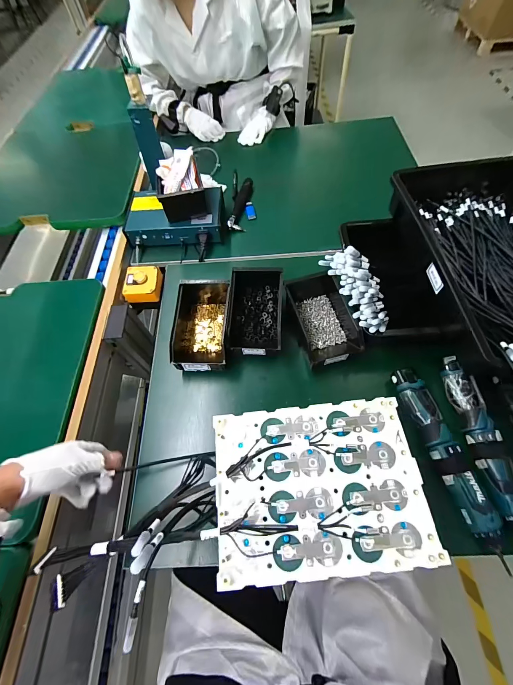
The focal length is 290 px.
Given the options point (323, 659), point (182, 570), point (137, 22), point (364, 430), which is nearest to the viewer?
point (364, 430)

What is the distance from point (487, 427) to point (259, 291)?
18.17 inches

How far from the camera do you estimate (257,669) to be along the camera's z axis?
0.410 metres

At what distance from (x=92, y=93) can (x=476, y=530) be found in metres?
2.066

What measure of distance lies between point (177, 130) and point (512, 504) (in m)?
1.289

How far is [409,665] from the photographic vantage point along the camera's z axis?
37.9 centimetres

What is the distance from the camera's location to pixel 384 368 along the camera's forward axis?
1.876 ft

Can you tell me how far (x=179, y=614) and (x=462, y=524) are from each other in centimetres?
47.7

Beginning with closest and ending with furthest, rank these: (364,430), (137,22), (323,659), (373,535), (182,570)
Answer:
1. (373,535)
2. (364,430)
3. (323,659)
4. (182,570)
5. (137,22)

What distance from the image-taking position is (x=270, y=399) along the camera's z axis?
0.544 m

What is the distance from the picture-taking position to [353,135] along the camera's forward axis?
39.65 inches

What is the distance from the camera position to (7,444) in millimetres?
931

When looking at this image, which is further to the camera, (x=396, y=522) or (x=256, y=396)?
(x=256, y=396)

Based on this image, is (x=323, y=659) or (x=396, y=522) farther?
(x=323, y=659)

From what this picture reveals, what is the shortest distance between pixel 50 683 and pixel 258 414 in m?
0.475

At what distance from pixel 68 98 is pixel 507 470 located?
2055mm

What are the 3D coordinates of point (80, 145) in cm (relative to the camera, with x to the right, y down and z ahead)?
(-92.3, -103.2, 153.2)

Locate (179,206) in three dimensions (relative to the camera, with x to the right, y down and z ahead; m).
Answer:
(-0.177, -0.312, 0.668)

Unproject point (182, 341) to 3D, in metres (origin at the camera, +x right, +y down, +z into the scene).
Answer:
(-0.150, -0.001, 0.593)

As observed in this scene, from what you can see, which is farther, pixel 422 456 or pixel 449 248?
pixel 449 248

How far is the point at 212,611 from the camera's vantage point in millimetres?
479

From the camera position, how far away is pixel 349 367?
58.4 centimetres

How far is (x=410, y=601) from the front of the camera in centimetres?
44.7
